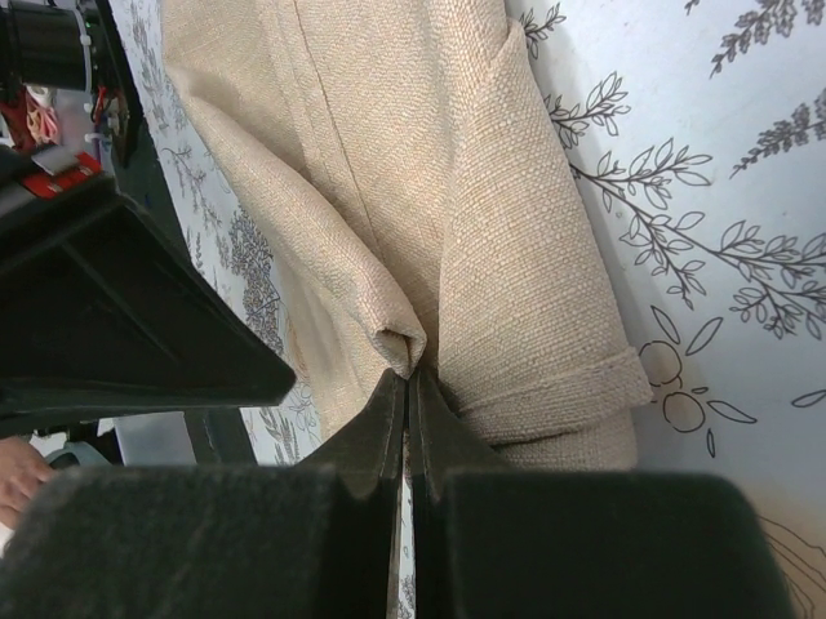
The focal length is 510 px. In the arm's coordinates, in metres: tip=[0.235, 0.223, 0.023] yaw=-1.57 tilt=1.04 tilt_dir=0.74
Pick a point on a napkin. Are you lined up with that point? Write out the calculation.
Napkin: pixel (518, 232)
Going straight down, the gripper lands at: (439, 372)
Error right in the picture ≈ 0.045 m
Error up in the picture ≈ 0.044 m
Picture right, in the arm's axes = (cos(yaw), sin(yaw)) = (cos(-1.57), sin(-1.57)) = (0.001, -1.000)
Picture up, in the arm's axes = (-sin(yaw), cos(yaw)) = (1.000, 0.001)
Move = error right · picture right + error up · picture up = 0.045 · (0.001, -1.000) + 0.044 · (1.000, 0.001) = (0.044, -0.045) m
Goal = tip + move = (0.235, 0.223) + (0.044, -0.045) = (0.279, 0.178) m
Distance to move = √(0.044² + (-0.045)²) = 0.063 m
Lined up (within 0.02 m)? 0.063 ≥ 0.02, so no
